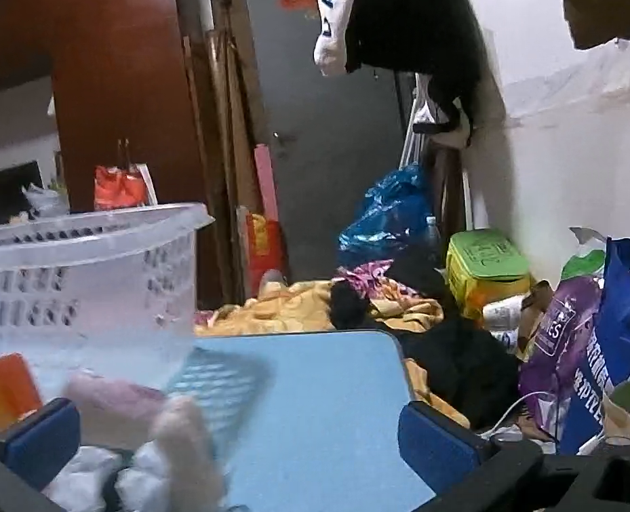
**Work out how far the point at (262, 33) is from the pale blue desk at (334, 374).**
2.66 m

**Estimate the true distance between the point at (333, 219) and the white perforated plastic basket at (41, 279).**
2.58 m

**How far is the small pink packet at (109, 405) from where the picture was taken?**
0.26 m

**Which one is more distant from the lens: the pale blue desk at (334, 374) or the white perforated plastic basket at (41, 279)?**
the pale blue desk

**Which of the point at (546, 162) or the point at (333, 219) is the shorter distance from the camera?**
the point at (546, 162)

